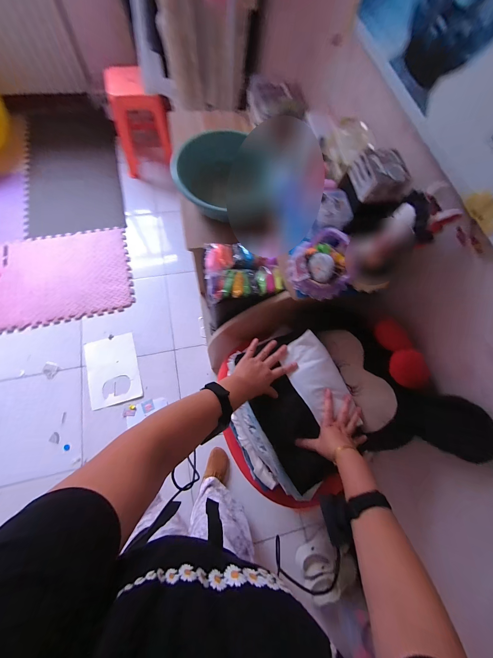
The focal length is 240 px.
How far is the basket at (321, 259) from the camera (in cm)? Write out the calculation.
Edges: (325, 228), (325, 299)
Real span ≈ 14.9 cm
Span in the image = 299 - 228 = 71 px
Depth = focal length * real span / span in the image = 240 * 14.9 / 71 = 50.4 cm
